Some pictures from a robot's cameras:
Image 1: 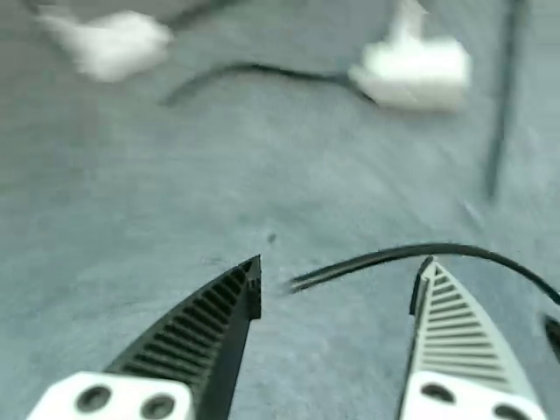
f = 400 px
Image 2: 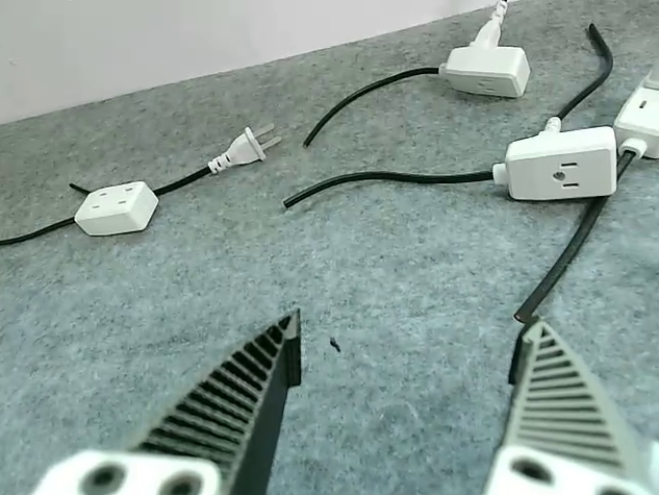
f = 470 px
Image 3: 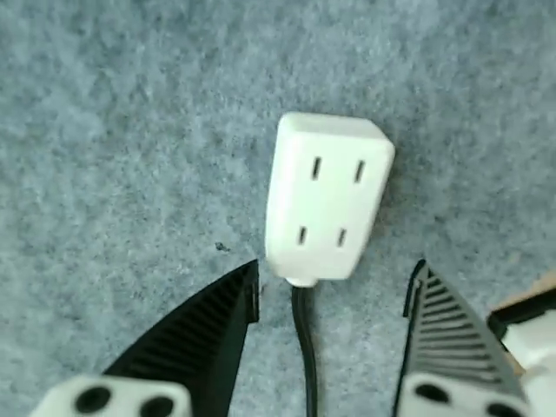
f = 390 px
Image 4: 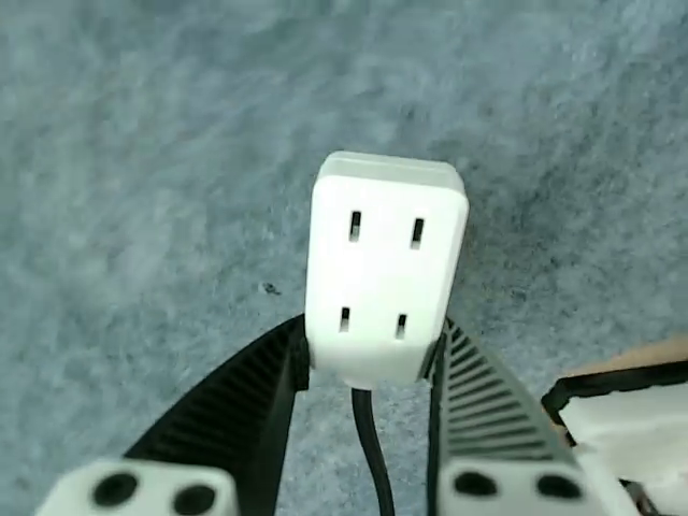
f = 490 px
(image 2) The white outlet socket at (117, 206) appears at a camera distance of 328 millimetres.
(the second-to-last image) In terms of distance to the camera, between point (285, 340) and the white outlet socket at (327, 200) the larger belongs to point (285, 340).
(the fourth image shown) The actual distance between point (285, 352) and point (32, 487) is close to 155 millimetres.
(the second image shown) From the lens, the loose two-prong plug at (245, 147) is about 365 millimetres away.
